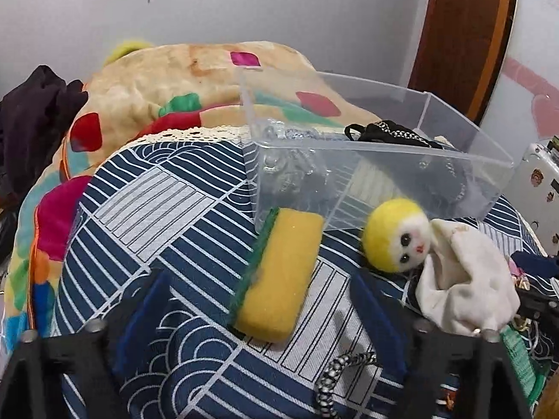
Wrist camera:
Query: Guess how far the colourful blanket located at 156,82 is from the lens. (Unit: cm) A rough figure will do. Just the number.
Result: 55
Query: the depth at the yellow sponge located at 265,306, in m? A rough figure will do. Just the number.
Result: 0.11
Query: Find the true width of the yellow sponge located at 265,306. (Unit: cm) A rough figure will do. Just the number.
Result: 3
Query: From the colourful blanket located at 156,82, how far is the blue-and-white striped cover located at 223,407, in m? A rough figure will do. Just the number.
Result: 0.63
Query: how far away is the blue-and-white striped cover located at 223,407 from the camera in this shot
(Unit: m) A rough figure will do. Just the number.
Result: 0.10
